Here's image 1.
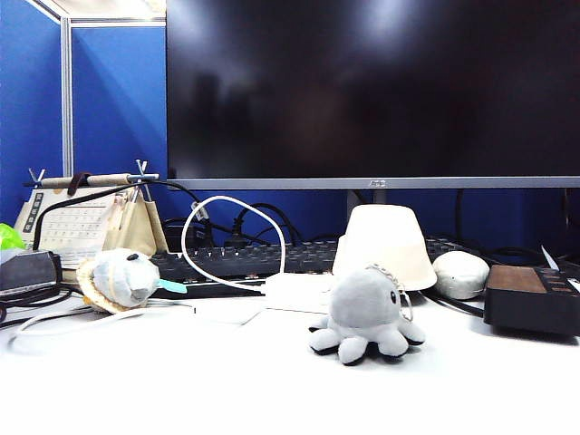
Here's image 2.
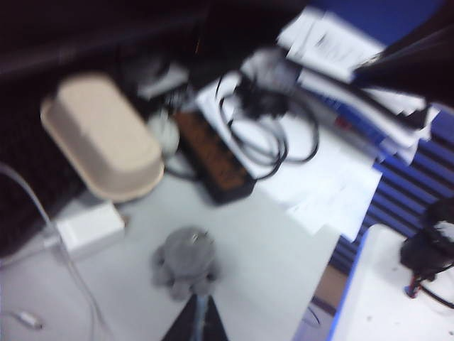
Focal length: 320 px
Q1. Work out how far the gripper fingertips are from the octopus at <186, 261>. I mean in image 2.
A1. Approximately 29 centimetres

